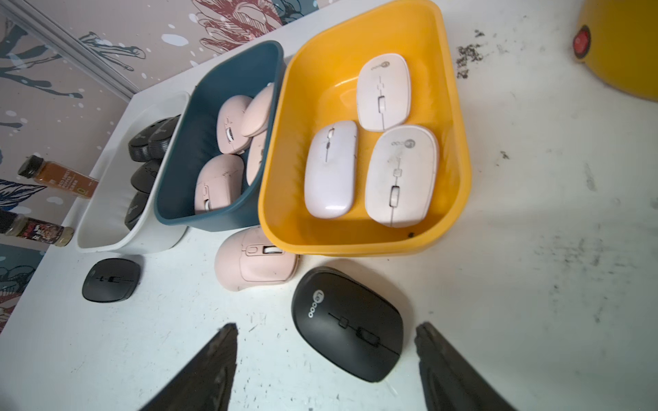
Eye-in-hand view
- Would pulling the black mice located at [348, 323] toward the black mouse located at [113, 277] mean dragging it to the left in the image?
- Yes.
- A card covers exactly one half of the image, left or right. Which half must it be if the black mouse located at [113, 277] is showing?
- Right.
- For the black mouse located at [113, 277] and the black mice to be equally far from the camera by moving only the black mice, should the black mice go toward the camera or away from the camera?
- Away from the camera.
